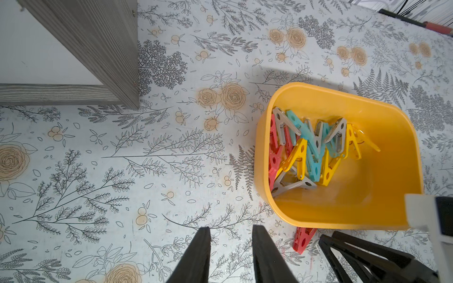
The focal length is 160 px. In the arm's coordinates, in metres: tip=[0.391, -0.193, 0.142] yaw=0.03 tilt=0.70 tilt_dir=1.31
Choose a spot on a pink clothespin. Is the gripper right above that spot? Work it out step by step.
Pink clothespin: at (274, 156)
Where the gripper would land: (206, 199)
Gap right in the picture ≈ 0.096 m
Gap up in the picture ≈ 0.055 m
Picture right, in the arm's axes = (cos(yaw), sin(yaw)) = (cos(0.03), sin(0.03)) = (1.000, 0.030)
Picture up, in the arm's axes = (-sin(yaw), cos(yaw)) = (-0.030, 1.000)
Move = gap right × picture right + gap up × picture up = 0.096 × (1.000, 0.030) + 0.055 × (-0.030, 1.000) = (0.094, 0.058) m
Target = tip + move = (0.391, -0.193) + (0.094, 0.058) = (0.485, -0.135) m
Distance to move = √(0.094² + 0.058²) = 0.110 m
Lined up (within 0.02 m)? 0.110 ≥ 0.02, so no
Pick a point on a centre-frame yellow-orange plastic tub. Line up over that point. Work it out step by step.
Centre-frame yellow-orange plastic tub: at (361, 201)
Where the gripper would land: (206, 199)
Gap right in the picture ≈ 0.259 m
Gap up in the picture ≈ -0.013 m
Picture right, in the arm's axes = (cos(yaw), sin(yaw)) = (cos(0.03), sin(0.03)) = (1.000, 0.030)
Picture up, in the arm's axes = (-sin(yaw), cos(yaw)) = (-0.030, 1.000)
Move = gap right × picture right + gap up × picture up = 0.259 × (1.000, 0.030) + (-0.013) × (-0.030, 1.000) = (0.259, -0.005) m
Target = tip + move = (0.391, -0.193) + (0.259, -0.005) = (0.650, -0.198) m
Distance to move = √(0.259² + (-0.005)²) = 0.259 m
Lined up before the move (within 0.02 m)? 0.259 ≥ 0.02, so no
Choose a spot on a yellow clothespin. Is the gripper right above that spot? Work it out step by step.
Yellow clothespin: at (329, 167)
Where the gripper would land: (206, 199)
Gap right in the picture ≈ 0.194 m
Gap up in the picture ≈ 0.041 m
Picture right, in the arm's axes = (cos(yaw), sin(yaw)) = (cos(0.03), sin(0.03)) = (1.000, 0.030)
Picture up, in the arm's axes = (-sin(yaw), cos(yaw)) = (-0.030, 1.000)
Move = gap right × picture right + gap up × picture up = 0.194 × (1.000, 0.030) + 0.041 × (-0.030, 1.000) = (0.193, 0.047) m
Target = tip + move = (0.391, -0.193) + (0.193, 0.047) = (0.584, -0.146) m
Distance to move = √(0.193² + 0.047²) = 0.199 m
Lined up (within 0.02 m)? 0.199 ≥ 0.02, so no
